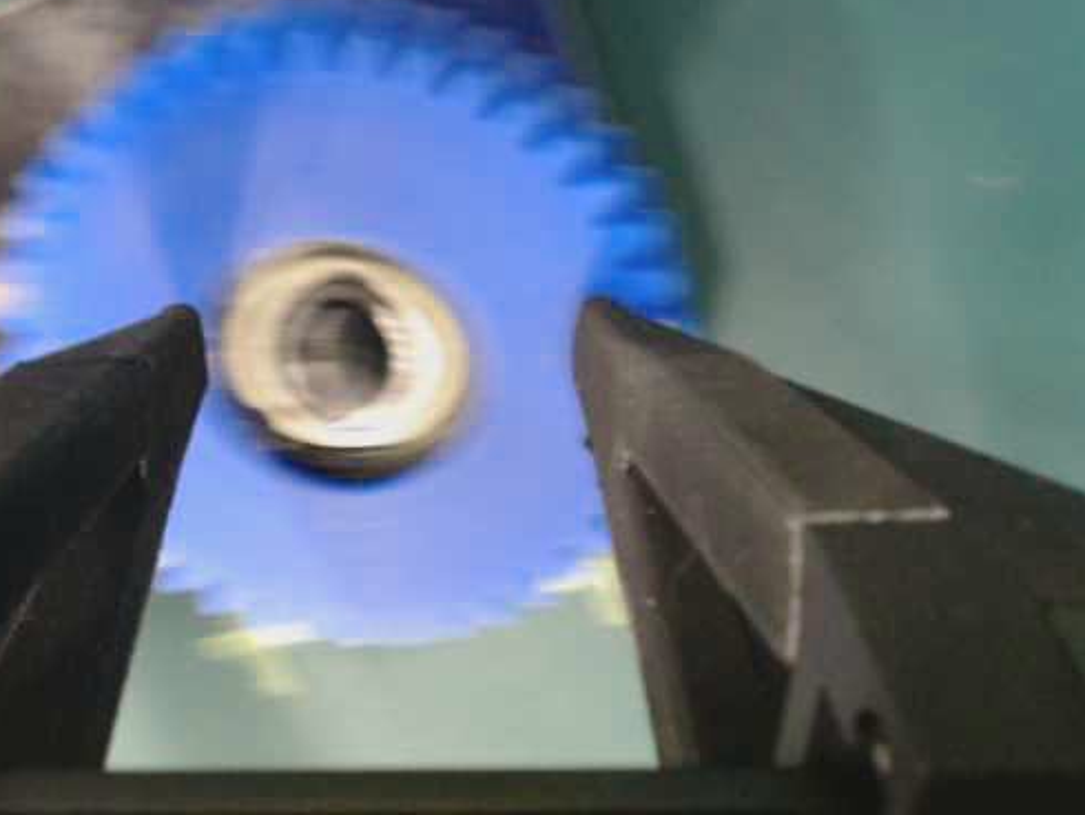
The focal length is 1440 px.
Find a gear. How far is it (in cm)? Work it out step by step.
Location: (381, 138)
Opposite edges: (159, 49), (557, 575)
Size in the image = √((557 - 159)² + (575 - 49)²) = 660 px
Real size ≈ 8.3 cm
Depth = focal length × real size / size in the image = 1440 × 8.3 / 660 = 18.1 cm
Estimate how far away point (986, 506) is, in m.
0.093
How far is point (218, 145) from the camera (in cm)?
17.0
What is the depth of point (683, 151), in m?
0.234
